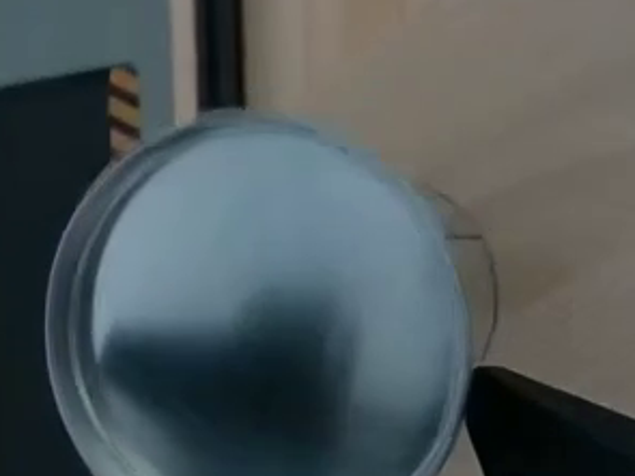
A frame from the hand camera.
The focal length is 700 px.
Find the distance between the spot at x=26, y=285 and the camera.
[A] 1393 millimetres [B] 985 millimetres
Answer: A
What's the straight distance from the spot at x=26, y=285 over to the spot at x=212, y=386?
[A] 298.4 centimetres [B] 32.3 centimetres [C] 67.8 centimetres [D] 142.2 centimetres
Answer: D
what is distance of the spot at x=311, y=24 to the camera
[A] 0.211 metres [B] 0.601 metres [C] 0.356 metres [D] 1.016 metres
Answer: C
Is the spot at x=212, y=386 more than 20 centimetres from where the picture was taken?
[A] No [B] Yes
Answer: A
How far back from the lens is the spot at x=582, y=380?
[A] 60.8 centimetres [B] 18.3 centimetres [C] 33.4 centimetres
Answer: B
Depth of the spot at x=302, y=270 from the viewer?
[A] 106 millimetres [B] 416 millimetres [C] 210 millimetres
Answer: A
